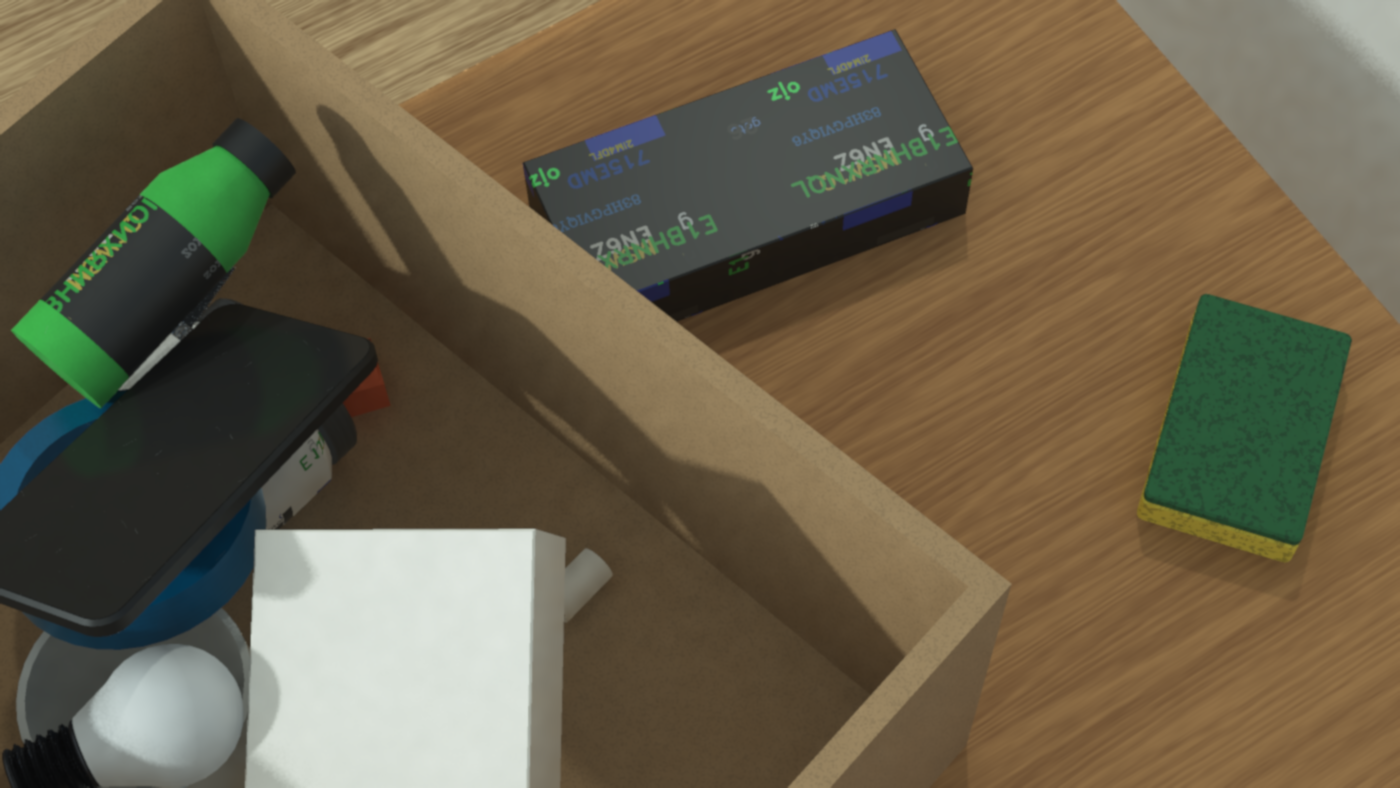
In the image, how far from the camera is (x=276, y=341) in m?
0.864

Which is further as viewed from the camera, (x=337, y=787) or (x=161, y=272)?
(x=161, y=272)

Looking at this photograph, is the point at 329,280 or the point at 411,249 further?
the point at 329,280

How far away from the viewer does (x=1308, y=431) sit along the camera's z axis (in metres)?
0.950

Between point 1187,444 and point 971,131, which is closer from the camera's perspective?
point 1187,444

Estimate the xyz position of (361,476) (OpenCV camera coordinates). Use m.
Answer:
(-0.142, 0.035, 0.971)

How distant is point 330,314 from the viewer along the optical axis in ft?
3.302

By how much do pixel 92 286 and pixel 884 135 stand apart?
35.1cm

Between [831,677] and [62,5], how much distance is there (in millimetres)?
1286

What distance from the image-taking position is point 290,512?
92.2 centimetres

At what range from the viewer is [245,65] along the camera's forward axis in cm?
91.6

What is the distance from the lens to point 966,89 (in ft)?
3.471

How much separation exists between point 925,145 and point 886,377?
4.02 inches

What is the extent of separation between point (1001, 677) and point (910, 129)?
9.53 inches

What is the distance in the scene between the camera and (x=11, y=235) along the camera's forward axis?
89.5cm

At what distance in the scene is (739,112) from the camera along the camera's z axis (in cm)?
100.7

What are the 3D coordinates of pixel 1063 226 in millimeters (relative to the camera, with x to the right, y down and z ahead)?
(161, -74, 1024)
